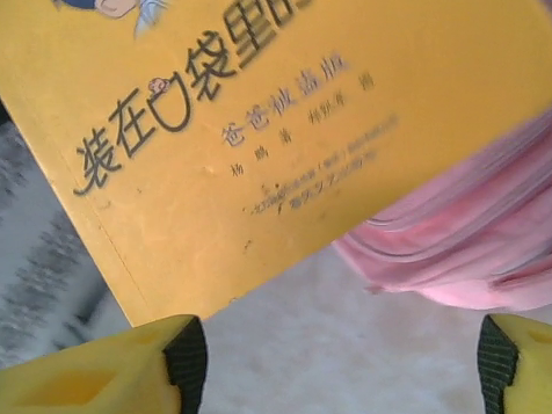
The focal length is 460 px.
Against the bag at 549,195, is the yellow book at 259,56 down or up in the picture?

up

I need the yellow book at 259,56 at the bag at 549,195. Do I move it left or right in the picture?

right

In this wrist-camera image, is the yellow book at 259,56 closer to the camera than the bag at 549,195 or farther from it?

closer

